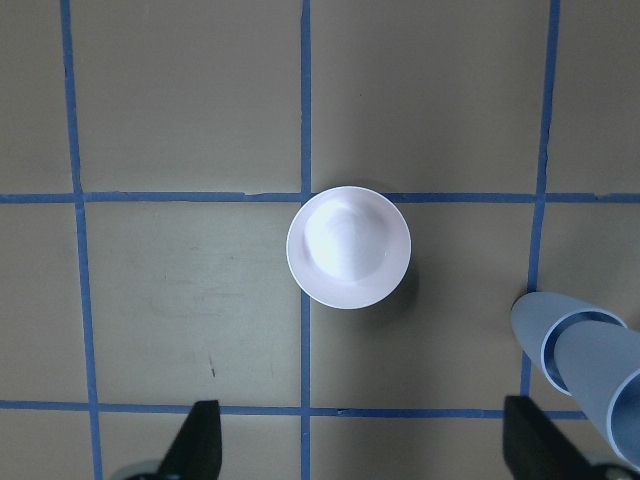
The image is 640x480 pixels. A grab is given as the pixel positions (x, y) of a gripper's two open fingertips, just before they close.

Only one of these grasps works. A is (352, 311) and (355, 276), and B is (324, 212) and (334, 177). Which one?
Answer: A

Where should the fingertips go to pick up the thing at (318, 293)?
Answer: [[361, 219], [381, 181]]

